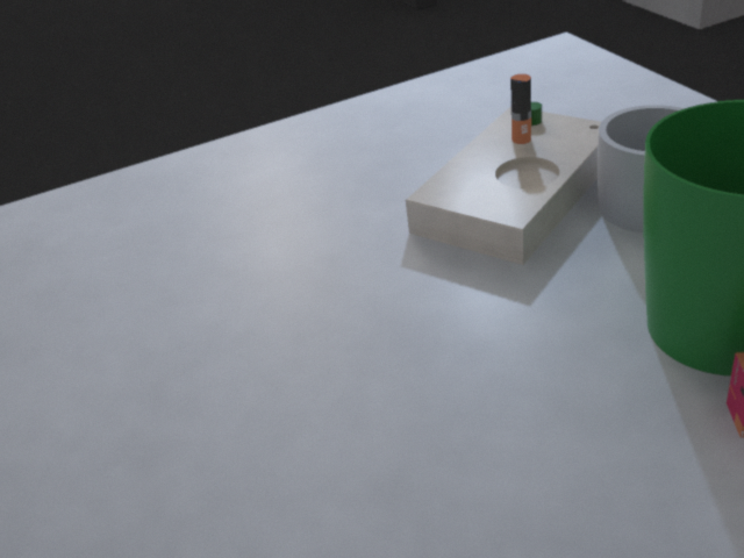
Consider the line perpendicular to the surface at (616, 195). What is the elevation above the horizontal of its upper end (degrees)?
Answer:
3
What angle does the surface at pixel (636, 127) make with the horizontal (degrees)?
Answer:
89
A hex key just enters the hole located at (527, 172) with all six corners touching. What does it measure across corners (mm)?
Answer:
41
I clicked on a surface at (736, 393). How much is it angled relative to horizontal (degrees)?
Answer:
90
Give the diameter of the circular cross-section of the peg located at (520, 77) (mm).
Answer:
14
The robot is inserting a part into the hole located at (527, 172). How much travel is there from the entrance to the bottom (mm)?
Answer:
5
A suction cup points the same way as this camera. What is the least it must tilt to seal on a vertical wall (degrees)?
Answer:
36
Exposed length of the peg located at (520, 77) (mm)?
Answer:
46
